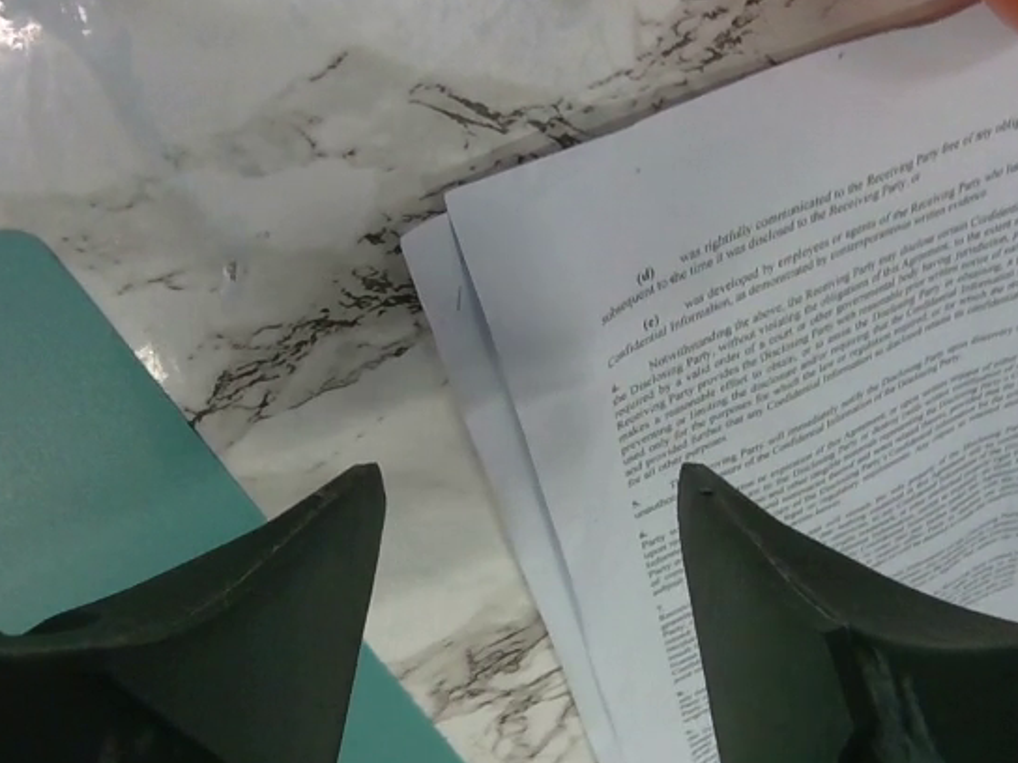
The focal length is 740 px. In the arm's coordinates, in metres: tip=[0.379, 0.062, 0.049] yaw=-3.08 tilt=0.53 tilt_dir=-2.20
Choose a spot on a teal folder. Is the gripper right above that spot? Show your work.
Teal folder: pixel (88, 490)
Where the gripper would land: (484, 410)
Error right in the picture ≈ -0.085 m
Error up in the picture ≈ -0.003 m
Picture right, in the arm's axes = (cos(yaw), sin(yaw)) = (cos(-3.08), sin(-3.08)) = (-0.998, -0.062)
Picture up, in the arm's axes = (-sin(yaw), cos(yaw)) = (0.062, -0.998)
Move = error right · picture right + error up · picture up = -0.085 · (-0.998, -0.062) + (-0.003) · (0.062, -0.998) = (0.085, 0.008) m
Goal = tip + move = (0.379, 0.062) + (0.085, 0.008) = (0.464, 0.070) m
Distance to move = √(0.085² + 0.008²) = 0.085 m
Lined up (within 0.02 m)? 0.085 ≥ 0.02, so no
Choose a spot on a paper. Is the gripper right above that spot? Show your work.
Paper: pixel (841, 285)
Where the gripper would land: (484, 410)
Error right in the picture ≈ 0.104 m
Error up in the picture ≈ 0.016 m
Picture right, in the arm's axes = (cos(yaw), sin(yaw)) = (cos(-3.08), sin(-3.08)) = (-0.998, -0.062)
Picture up, in the arm's axes = (-sin(yaw), cos(yaw)) = (0.062, -0.998)
Move = error right · picture right + error up · picture up = 0.104 · (-0.998, -0.062) + 0.016 · (0.062, -0.998) = (-0.103, -0.022) m
Goal = tip + move = (0.379, 0.062) + (-0.103, -0.022) = (0.276, 0.040) m
Distance to move = √((-0.103)² + (-0.022)²) = 0.105 m
Lined up (within 0.02 m)? 0.105 ≥ 0.02, so no
